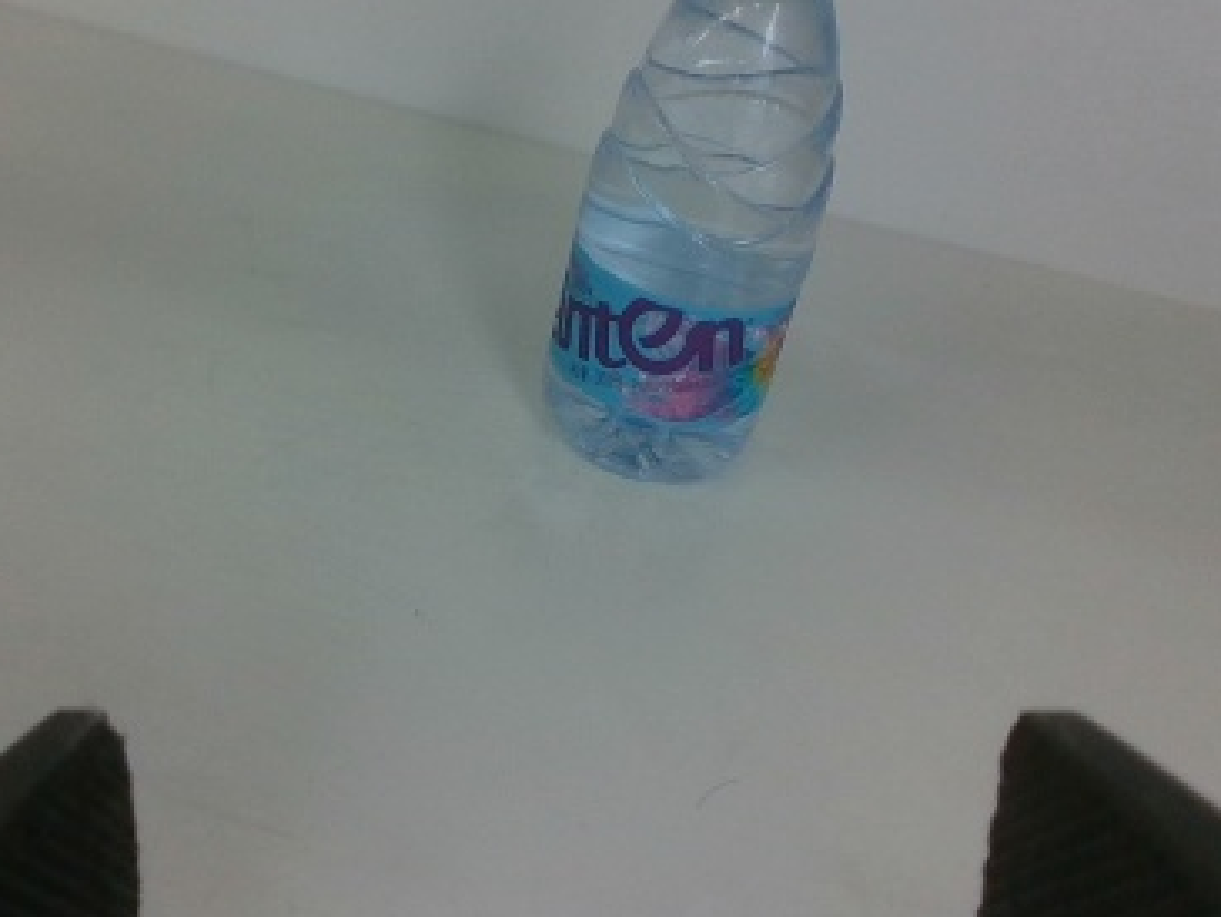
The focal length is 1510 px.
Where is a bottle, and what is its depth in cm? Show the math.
Location: (710, 175)
Opposite edges: (601, 142), (824, 202)
Apparent size = √((824 - 601)² + (202 - 142)²) = 231 px
True size ≈ 6.0 cm
Distance = focal length × true size / apparent size = 1510 × 6.0 / 231 = 39.2 cm
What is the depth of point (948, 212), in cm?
61.5
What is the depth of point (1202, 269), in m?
0.604
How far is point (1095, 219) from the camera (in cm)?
60.4
